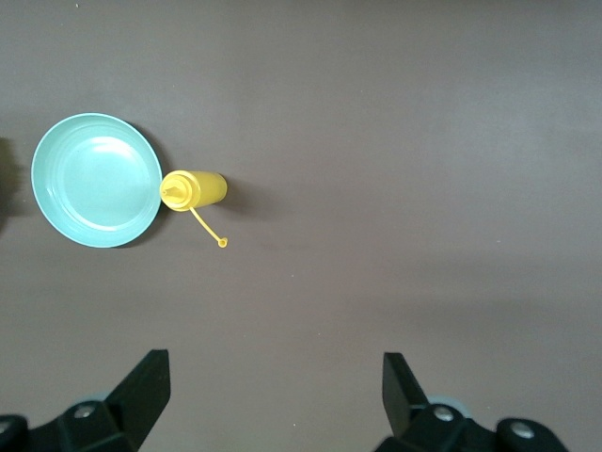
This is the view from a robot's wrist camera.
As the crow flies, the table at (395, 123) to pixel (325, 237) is 198 millimetres.
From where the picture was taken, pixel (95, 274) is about 587 millimetres away.
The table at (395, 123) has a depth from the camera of 535 millimetres.
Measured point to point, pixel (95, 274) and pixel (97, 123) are 238 millimetres apart.
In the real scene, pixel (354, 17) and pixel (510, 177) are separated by 328 millimetres, point to point.
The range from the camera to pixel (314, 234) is 563 millimetres.
